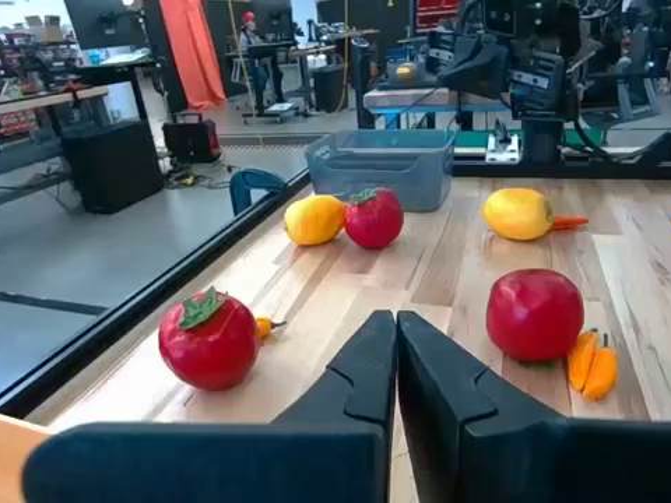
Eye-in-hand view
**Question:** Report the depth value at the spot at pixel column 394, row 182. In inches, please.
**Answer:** about 23.2in

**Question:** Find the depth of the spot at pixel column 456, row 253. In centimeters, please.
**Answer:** about 48.4cm

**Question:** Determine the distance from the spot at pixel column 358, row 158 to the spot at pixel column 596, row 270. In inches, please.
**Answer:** about 13.1in

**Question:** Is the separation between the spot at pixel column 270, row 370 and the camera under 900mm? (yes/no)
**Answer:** yes

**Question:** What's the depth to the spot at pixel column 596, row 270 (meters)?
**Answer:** about 0.420m

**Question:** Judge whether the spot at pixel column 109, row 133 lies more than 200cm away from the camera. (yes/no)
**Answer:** yes

